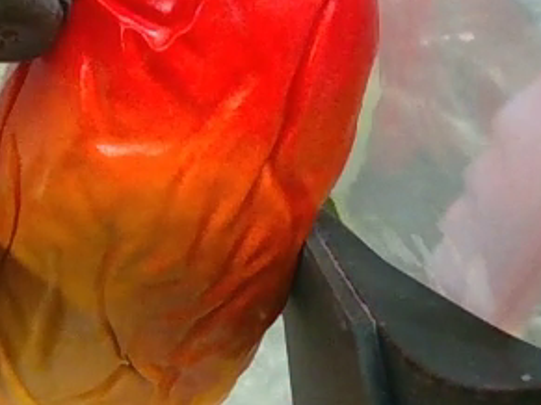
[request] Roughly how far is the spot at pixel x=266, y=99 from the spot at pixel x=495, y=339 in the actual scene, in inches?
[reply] Roughly 1.6 inches.
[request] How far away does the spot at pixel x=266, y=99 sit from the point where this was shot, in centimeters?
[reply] 10.4 centimeters or so.
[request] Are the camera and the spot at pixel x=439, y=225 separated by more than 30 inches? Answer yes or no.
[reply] no
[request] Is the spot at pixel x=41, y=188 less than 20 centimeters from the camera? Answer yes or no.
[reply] yes
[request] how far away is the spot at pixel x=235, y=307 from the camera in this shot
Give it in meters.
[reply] Roughly 0.117 meters.
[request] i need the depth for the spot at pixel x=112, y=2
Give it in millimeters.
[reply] It's roughly 101 millimeters from the lens.
